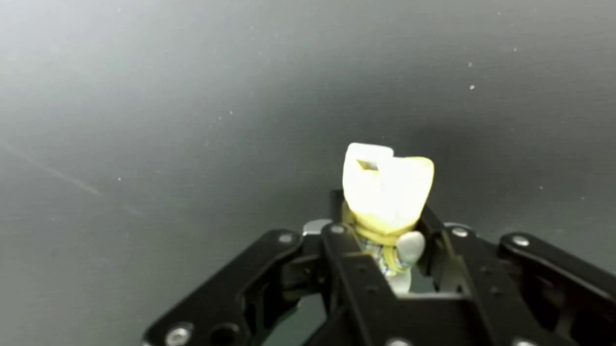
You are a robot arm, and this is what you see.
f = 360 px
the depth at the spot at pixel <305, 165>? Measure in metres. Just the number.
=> 0.242
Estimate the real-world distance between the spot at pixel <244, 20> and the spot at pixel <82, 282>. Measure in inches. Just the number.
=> 10.0
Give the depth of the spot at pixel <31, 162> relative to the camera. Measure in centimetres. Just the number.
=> 25.6
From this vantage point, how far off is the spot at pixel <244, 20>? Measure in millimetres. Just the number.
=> 206
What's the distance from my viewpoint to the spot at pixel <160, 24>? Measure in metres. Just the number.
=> 0.210
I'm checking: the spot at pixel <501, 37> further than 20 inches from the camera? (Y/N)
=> N
